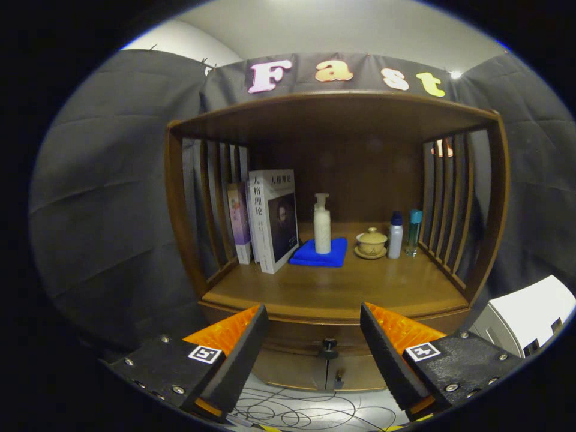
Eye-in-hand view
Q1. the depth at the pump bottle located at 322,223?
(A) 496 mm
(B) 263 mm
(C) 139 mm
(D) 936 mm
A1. (A)

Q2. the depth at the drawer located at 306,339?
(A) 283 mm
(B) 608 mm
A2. (A)

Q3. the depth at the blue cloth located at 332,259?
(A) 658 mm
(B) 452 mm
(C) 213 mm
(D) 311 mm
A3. (B)

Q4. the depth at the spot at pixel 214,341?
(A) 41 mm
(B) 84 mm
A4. (B)

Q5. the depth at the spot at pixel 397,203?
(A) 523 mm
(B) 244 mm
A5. (A)

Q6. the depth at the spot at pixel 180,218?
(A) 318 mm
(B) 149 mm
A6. (A)

